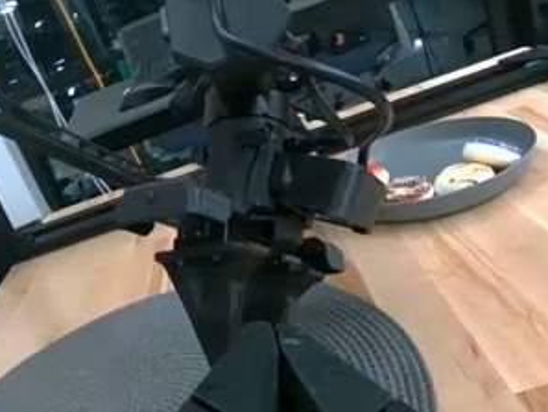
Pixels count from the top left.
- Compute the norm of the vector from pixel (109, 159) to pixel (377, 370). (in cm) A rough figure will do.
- 53 cm
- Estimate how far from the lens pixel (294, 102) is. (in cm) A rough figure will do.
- 38 cm
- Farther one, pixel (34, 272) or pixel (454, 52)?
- Pixel (454, 52)
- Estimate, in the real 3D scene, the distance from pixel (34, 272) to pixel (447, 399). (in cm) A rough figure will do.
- 54 cm
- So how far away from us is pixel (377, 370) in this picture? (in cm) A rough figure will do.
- 35 cm
